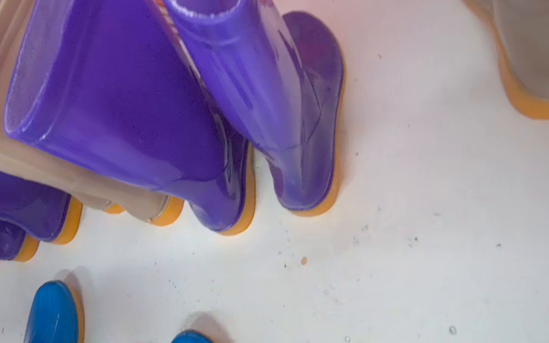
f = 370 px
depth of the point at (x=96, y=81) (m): 0.219
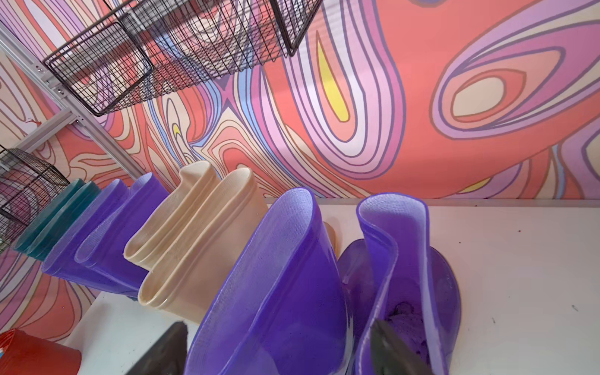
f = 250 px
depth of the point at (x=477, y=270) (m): 0.397
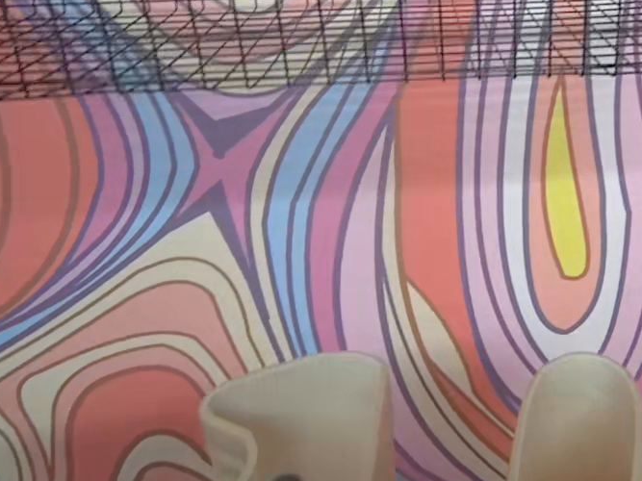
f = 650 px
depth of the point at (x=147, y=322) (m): 0.501
